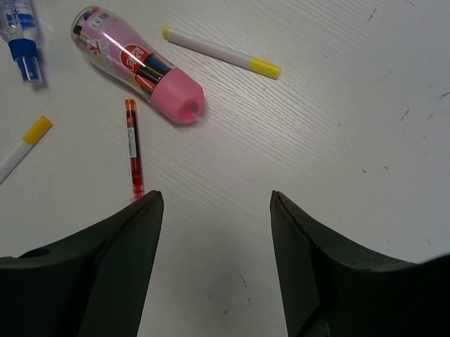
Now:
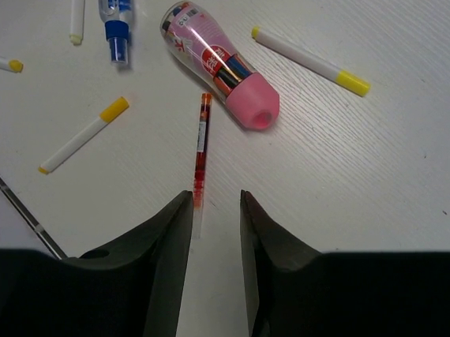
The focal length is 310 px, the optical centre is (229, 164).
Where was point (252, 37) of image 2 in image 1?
[164, 38]
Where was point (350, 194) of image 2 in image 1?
[282, 171]
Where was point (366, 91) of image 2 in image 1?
[278, 73]
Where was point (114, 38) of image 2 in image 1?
[22, 57]
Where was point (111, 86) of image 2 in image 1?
[29, 107]
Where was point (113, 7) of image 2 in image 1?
[14, 25]
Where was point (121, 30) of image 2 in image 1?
[28, 48]
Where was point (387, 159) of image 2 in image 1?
[307, 133]
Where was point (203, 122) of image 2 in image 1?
[131, 128]
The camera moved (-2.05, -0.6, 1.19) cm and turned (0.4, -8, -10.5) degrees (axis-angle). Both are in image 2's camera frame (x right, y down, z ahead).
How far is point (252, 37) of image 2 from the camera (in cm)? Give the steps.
Same point in image 1: (164, 38)
Lens distortion: small
With the camera's turn undone = (164, 38) rotated by (-0.4, 8, 10.5) degrees = (231, 37)
Parallax in x = 231 - 252 = -21 px
Pixels from centre = 231 - 229 = 2 px
Depth = (focal length · move right - pixels from centre · move ahead) / parallax = (310 · (-2.05) - 2 · 1.19) / (-21) = (-635.5 - 2.38) / (-21) = -637.88 / (-21) = 30.4 cm
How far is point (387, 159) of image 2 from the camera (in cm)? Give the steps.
Same point in image 1: (307, 133)
Lens distortion: small
With the camera's turn undone = (307, 133) rotated by (-0.4, 8, 10.5) degrees = (359, 153)
Parallax in x = 359 - 387 = -28 px
Pixels from centre = 359 - 229 = 130 px
Depth = (focal length · move right - pixels from centre · move ahead) / parallax = (310 · (-2.05) - 130 · 1.19) / (-28) = (-635.5 - 154.7) / (-28) = -790.2 / (-28) = 28.2 cm
